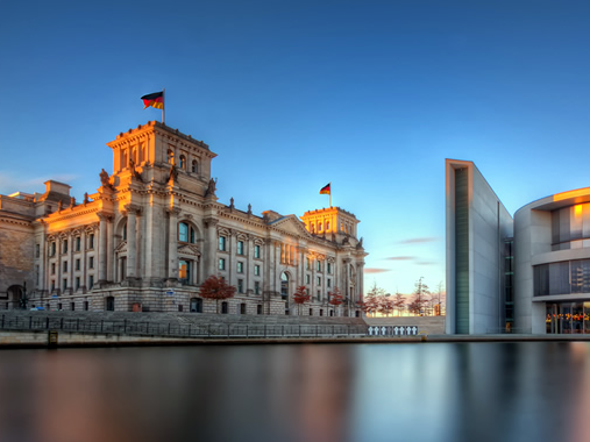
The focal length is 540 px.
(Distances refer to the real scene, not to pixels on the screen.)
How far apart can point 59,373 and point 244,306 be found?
61209mm

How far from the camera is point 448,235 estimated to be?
5227 cm

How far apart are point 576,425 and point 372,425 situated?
132 inches

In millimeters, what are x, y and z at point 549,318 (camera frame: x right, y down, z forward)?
(27677, 10558, 57392)

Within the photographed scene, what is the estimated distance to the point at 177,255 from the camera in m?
67.6

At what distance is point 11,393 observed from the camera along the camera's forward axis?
42.0 ft

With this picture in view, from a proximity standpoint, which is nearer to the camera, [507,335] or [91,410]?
[91,410]

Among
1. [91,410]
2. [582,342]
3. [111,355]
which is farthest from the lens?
[582,342]

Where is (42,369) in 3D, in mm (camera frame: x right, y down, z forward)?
(-8562, 5043, 18872)

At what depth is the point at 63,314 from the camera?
49.1m

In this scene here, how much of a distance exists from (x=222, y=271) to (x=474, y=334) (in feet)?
124

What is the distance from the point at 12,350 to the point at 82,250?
46.3 metres

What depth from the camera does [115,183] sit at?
71.1 metres

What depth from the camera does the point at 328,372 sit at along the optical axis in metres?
17.3

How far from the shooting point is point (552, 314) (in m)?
57.2

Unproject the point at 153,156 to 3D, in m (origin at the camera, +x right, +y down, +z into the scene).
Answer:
(-17.65, -8.06, 68.53)

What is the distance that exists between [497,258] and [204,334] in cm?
4088

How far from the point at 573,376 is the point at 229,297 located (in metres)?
55.1

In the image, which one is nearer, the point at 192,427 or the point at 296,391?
the point at 192,427

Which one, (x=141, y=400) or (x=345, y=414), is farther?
(x=141, y=400)

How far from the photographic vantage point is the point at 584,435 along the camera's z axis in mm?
7928

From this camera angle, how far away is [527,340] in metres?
45.8

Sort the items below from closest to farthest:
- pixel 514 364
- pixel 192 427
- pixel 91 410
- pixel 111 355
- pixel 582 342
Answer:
pixel 192 427 → pixel 91 410 → pixel 514 364 → pixel 111 355 → pixel 582 342
